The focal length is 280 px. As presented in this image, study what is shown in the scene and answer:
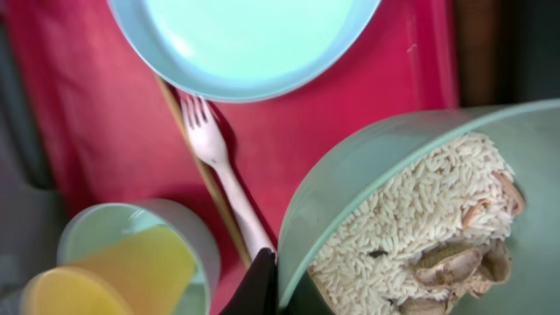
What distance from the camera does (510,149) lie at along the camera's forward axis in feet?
0.334

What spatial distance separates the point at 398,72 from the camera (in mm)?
175

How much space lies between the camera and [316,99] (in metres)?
0.189

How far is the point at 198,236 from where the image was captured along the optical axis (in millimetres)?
203

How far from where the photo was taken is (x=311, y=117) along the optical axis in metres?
0.192

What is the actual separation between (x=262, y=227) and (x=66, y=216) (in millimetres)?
180

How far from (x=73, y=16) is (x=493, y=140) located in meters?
0.282

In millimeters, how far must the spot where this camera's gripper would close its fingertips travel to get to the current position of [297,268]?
30

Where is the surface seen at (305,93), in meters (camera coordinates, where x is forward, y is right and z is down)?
(0.190, 0.019, -0.043)

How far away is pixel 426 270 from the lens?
11.2 cm

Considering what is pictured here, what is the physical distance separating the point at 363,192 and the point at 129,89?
21.4 centimetres

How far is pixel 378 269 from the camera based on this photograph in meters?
0.113

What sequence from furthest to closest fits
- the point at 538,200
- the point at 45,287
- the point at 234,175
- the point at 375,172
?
the point at 234,175 → the point at 45,287 → the point at 538,200 → the point at 375,172

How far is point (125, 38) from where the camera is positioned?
0.211m

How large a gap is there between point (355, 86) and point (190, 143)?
12.4 cm

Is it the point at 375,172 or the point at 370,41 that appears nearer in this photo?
the point at 375,172

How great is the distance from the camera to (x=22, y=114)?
22.9 centimetres

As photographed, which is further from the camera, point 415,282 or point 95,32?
point 95,32

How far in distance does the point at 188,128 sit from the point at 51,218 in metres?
0.153

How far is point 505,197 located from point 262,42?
0.154m

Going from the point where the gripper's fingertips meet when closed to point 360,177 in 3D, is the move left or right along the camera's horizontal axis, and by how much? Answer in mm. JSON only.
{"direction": "right", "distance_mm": 21}

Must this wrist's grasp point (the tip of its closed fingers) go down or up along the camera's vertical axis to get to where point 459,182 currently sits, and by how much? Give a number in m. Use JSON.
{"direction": "up", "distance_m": 0.025}

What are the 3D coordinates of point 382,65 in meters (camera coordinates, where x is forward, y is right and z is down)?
(0.176, 0.066, -0.057)

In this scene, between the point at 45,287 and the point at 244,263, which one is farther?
the point at 244,263

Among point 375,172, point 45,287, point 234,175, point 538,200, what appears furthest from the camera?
point 234,175

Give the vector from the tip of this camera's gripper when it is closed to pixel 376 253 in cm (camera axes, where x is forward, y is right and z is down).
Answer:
(1.8, 4.0, 0.4)

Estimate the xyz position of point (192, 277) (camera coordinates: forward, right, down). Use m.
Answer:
(0.213, -0.063, 0.091)
